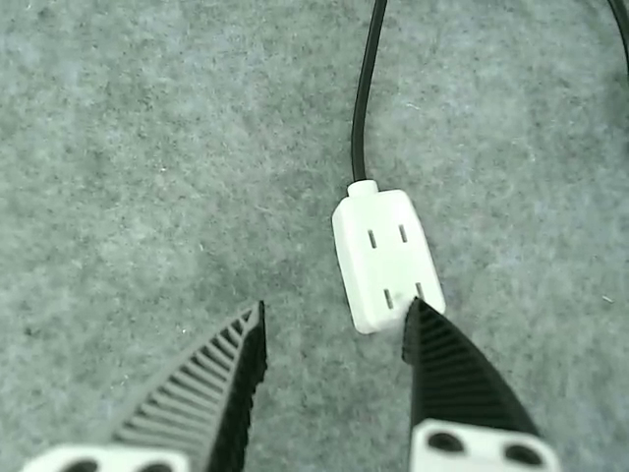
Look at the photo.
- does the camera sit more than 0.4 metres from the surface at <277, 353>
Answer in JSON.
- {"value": false}
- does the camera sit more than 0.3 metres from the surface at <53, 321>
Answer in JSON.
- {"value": false}
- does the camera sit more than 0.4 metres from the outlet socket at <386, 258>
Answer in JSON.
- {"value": false}
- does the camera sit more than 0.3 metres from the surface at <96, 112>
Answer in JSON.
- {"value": false}
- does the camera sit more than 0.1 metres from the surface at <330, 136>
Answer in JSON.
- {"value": true}
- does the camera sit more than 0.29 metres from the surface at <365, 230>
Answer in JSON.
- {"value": false}
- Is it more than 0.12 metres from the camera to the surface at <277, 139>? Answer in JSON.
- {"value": true}
